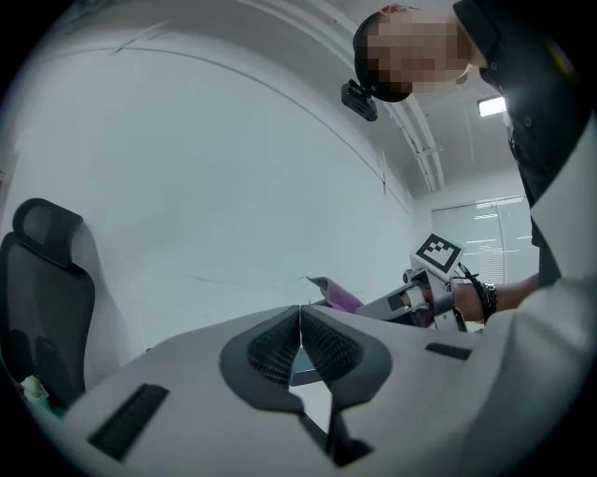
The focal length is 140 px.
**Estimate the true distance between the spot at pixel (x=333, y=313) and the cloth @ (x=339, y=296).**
Close to 13.5 cm.

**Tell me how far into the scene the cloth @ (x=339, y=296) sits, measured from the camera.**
Approximately 21.3 cm.

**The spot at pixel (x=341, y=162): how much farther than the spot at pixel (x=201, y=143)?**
Estimated 47.7 cm.

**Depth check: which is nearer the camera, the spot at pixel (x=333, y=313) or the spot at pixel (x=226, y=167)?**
Going with the spot at pixel (x=333, y=313).

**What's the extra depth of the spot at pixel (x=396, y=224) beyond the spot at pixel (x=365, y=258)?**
Looks like 44.5 cm.

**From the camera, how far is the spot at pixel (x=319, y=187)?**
Approximately 75.9 cm.

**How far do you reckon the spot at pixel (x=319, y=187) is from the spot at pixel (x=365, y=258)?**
My estimate is 59.2 cm.

